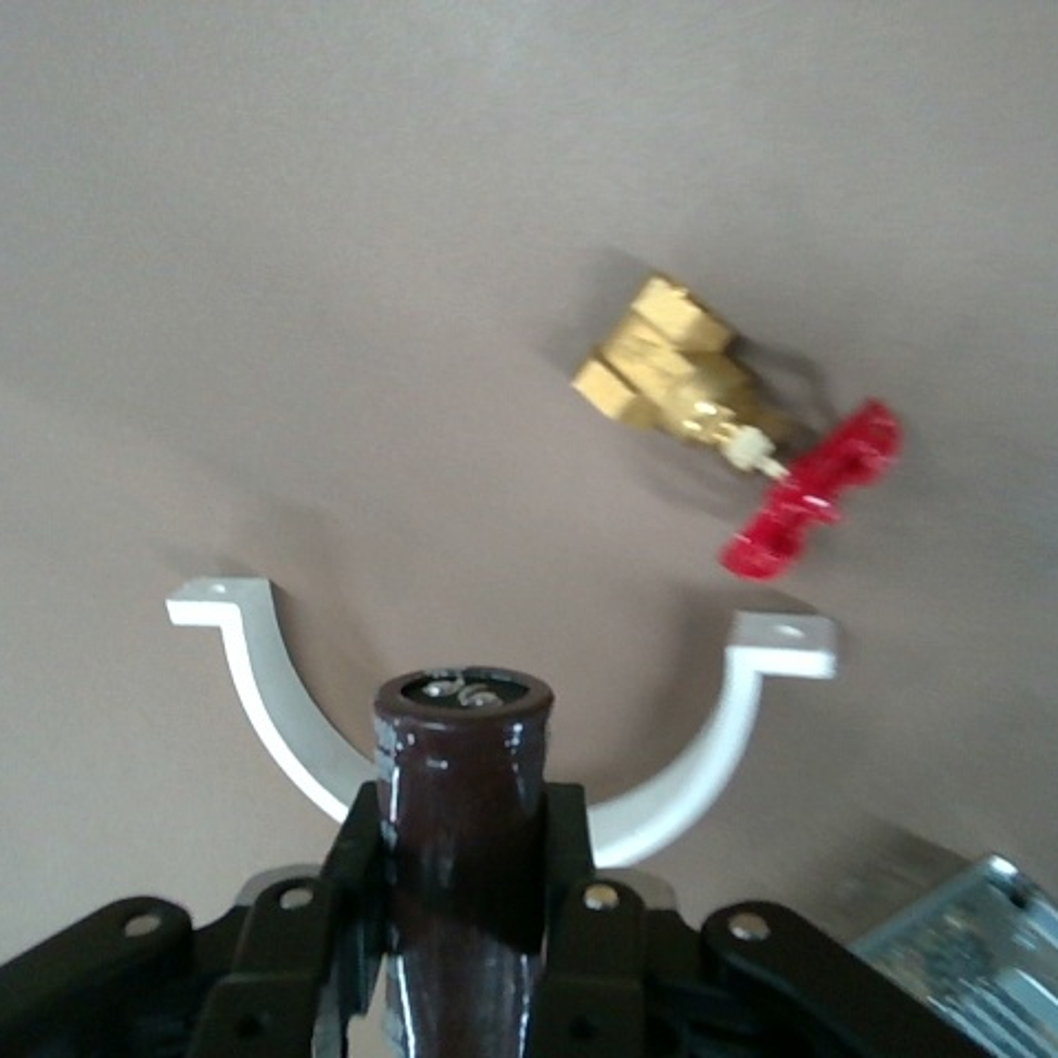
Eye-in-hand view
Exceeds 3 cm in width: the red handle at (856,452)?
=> no
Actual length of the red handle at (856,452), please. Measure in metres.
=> 0.050 m
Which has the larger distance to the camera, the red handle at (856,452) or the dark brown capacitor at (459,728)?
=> the red handle
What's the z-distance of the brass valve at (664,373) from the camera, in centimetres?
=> 20.6 cm
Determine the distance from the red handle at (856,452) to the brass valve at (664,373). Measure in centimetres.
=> 4.8 cm
